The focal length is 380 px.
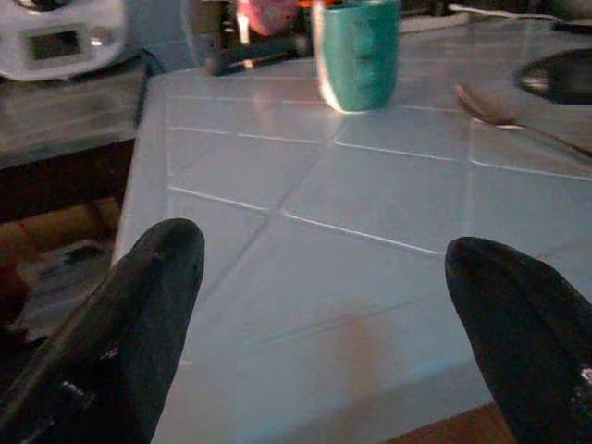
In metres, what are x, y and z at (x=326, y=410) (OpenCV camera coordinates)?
(0.010, 0.065, 0.129)

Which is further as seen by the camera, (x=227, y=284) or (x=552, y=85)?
(x=552, y=85)

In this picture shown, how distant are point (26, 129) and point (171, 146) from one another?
0.928 feet

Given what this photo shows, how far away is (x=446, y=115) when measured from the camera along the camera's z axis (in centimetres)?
34.4

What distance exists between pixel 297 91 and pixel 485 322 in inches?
17.27

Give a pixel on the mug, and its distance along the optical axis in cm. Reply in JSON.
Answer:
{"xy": [357, 56], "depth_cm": 33.5}

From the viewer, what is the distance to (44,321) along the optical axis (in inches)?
34.64

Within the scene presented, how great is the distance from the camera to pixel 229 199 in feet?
0.860

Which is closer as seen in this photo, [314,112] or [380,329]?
[380,329]

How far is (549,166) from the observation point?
0.247 meters

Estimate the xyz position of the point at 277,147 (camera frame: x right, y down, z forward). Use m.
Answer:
(-0.018, -0.064, 0.330)

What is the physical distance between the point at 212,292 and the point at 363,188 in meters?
0.122

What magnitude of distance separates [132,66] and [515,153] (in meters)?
0.801

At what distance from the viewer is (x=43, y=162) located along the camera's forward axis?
0.454 m

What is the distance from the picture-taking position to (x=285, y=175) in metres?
0.282

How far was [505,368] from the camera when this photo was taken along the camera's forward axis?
0.076 metres

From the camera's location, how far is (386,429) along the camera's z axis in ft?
0.439
